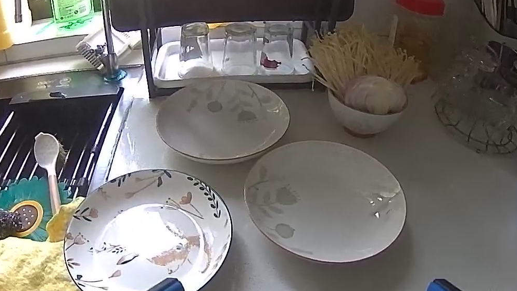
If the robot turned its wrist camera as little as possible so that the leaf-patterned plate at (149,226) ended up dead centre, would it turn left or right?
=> left
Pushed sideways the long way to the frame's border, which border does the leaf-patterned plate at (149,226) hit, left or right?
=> right
